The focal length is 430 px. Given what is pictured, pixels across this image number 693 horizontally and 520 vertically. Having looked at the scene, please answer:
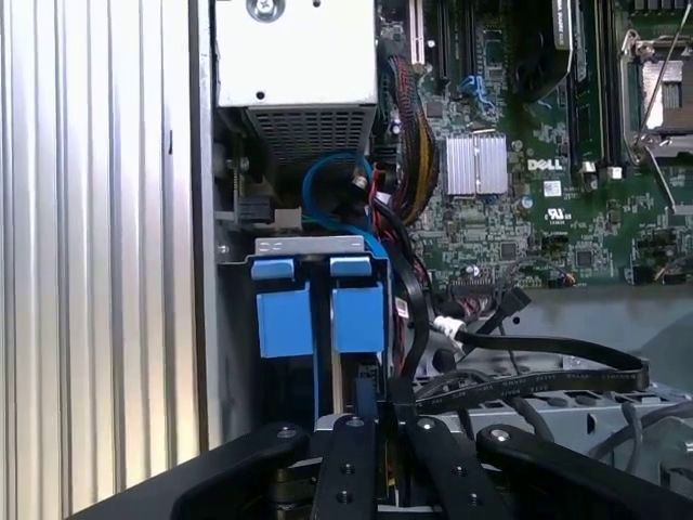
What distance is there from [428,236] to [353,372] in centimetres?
15.8

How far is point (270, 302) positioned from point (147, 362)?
0.660 ft

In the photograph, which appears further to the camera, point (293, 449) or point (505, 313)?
point (505, 313)

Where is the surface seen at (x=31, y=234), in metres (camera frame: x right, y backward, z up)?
(-0.239, -0.320, 0.023)

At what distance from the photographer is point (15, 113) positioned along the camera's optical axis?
0.323 meters

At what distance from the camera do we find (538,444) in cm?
10.0

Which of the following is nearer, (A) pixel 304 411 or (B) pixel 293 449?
(B) pixel 293 449

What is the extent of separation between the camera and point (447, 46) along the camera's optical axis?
308mm

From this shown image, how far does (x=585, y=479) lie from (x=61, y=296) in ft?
1.160

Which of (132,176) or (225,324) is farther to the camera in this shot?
(132,176)

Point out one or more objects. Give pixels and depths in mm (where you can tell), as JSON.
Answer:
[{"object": "dark wire", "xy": [540, 380]}, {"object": "blue cable", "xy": [308, 193]}, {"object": "disk", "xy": [356, 313], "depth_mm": 173}]

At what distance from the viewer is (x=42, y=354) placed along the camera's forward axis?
31.8cm

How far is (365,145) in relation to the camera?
0.712 ft

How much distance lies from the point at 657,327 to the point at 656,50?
0.210 m

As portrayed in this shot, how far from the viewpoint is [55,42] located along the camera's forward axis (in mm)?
325

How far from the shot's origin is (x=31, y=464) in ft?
1.036

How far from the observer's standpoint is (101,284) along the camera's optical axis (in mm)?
321

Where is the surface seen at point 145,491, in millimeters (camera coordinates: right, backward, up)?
(-40, -85, -45)
